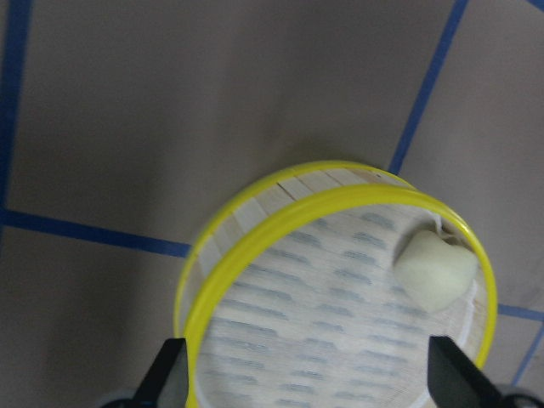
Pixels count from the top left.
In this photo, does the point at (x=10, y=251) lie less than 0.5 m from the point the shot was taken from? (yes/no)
yes
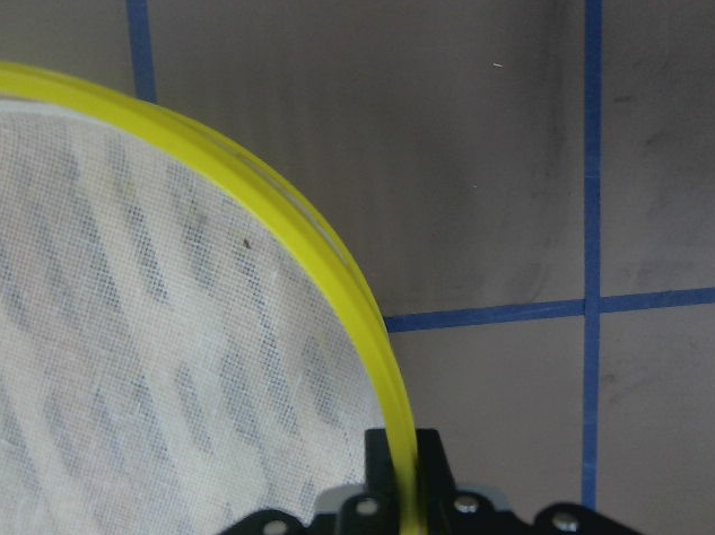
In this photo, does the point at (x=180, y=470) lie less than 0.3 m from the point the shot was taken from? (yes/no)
yes
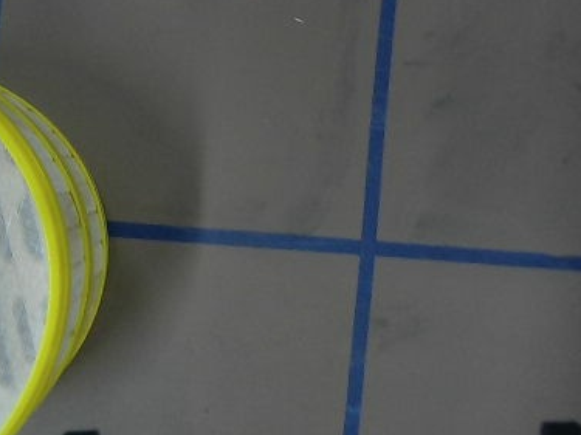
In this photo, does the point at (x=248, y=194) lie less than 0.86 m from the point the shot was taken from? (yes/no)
yes
